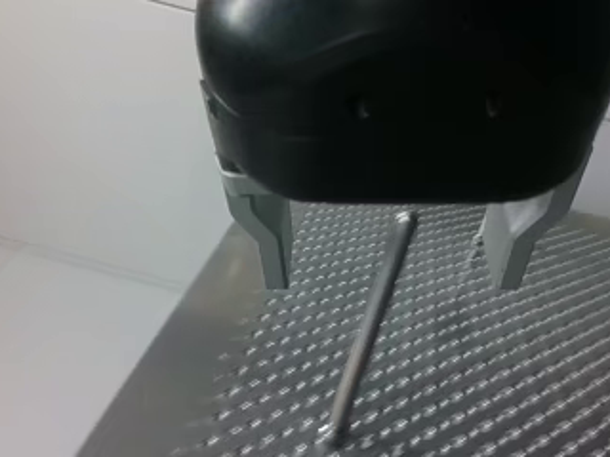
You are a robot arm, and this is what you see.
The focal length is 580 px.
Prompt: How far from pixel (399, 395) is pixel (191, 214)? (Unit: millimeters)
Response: Around 1067 millimeters.

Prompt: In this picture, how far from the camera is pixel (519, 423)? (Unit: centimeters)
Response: 39.2 centimeters, roughly.

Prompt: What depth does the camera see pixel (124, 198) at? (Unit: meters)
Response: It's about 1.415 meters away.

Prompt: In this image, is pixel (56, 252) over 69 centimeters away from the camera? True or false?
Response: true

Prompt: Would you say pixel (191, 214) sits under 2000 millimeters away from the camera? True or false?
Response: true

